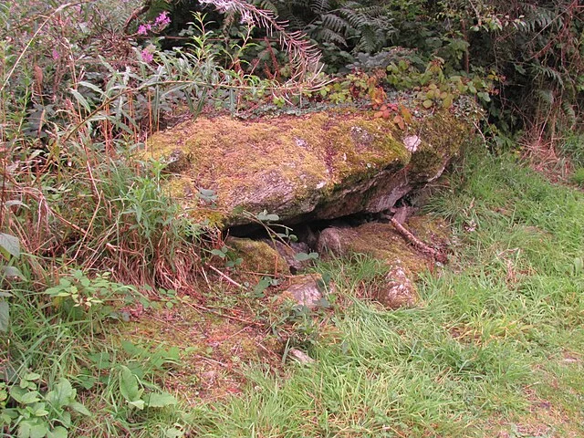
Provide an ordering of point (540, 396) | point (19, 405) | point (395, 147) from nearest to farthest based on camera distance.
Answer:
point (19, 405) < point (540, 396) < point (395, 147)

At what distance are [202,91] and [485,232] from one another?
2435mm

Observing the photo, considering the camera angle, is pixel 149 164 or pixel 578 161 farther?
pixel 578 161

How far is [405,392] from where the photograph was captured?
261cm

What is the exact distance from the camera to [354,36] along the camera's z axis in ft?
16.3

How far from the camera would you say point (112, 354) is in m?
2.50

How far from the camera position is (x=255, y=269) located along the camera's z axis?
334 centimetres

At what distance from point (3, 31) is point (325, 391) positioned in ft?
8.28

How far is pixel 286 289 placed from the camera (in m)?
3.22

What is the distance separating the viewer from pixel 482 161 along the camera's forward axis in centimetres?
478

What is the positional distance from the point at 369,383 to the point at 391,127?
80.4 inches

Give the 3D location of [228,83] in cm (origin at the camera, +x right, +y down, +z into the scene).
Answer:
(-31, -67, 275)

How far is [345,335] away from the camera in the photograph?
295 cm

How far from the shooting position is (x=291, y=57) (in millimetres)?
4133

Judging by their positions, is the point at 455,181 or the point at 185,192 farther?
the point at 455,181

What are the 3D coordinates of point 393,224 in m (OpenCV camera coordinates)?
(0.74, 0.04, 4.03)

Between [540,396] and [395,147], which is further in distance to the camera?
[395,147]

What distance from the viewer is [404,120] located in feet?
13.4

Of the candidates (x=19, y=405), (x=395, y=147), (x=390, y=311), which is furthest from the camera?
(x=395, y=147)

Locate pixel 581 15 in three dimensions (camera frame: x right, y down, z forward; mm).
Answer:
(2885, -2031, 5531)

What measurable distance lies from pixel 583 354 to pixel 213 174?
2.37 metres

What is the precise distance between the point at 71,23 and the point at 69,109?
34.1 inches

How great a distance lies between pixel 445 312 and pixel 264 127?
173 centimetres
